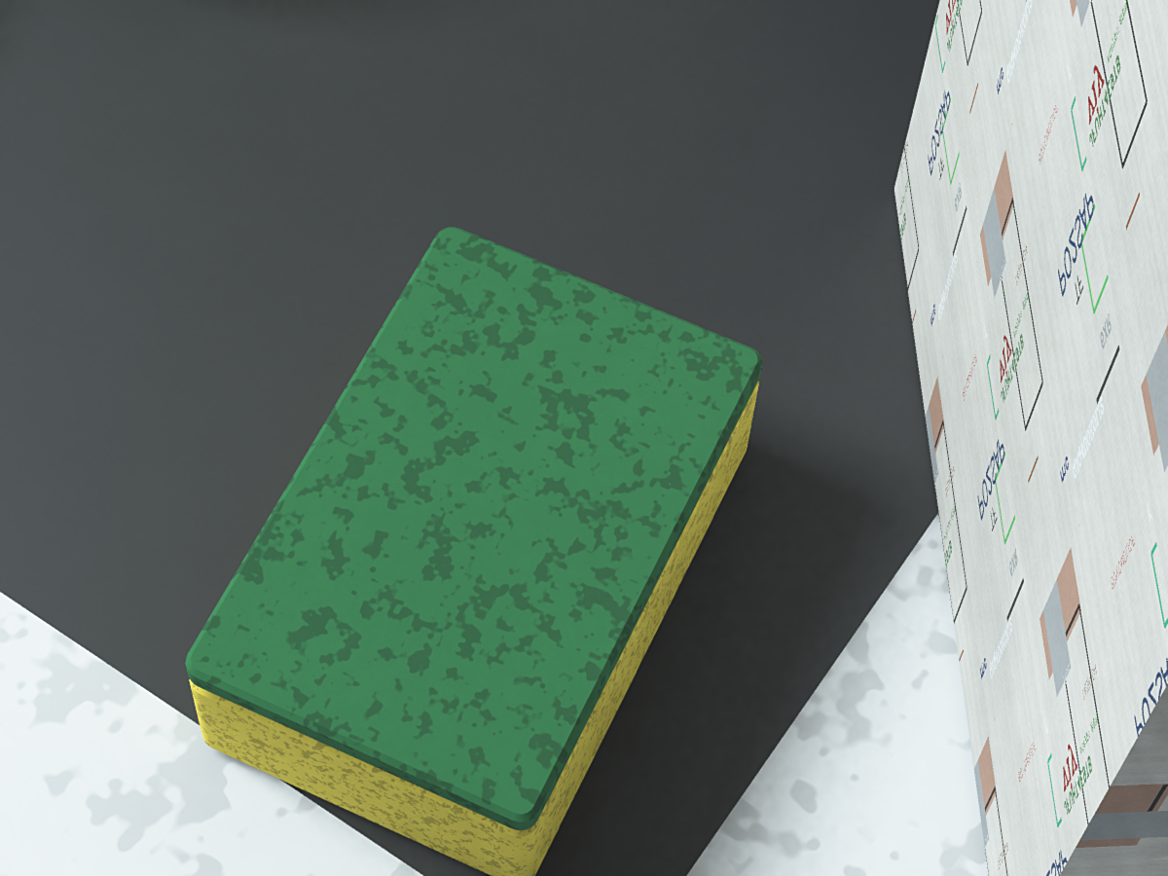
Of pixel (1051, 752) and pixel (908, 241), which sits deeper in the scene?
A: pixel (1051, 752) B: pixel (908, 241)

B

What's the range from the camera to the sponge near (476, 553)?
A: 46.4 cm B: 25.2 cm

A

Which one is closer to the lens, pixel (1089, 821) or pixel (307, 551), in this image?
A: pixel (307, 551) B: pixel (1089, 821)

B

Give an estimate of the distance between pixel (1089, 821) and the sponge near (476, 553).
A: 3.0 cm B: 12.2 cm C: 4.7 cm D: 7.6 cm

B

